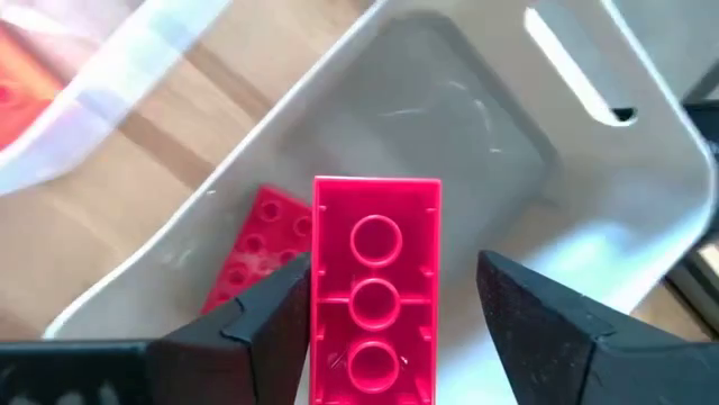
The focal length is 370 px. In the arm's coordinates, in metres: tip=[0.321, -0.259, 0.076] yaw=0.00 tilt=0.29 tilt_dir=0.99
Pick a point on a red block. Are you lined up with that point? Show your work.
Red block: pixel (376, 286)
Spot straight below the gripper: (402, 265)
Error right in the picture: about -0.011 m
Error up in the picture: about 0.000 m
Picture right, in the arm's axes = (cos(yaw), sin(yaw)) = (cos(0.00), sin(0.00)) = (1.000, 0.000)
Picture up, in the arm's axes = (-sin(yaw), cos(yaw)) = (0.000, 1.000)
Move = error right * picture right + error up * picture up = -0.011 * (1.000, 0.000) + 0.000 * (0.000, 1.000) = (-0.011, 0.000) m
Target = tip + move = (0.321, -0.259) + (-0.011, 0.000) = (0.310, -0.259) m
Length of the move = sqrt((-0.011)^2 + 0.000^2) = 0.011 m
Lined up (within 0.02 m)? 0.011 < 0.02, so yes
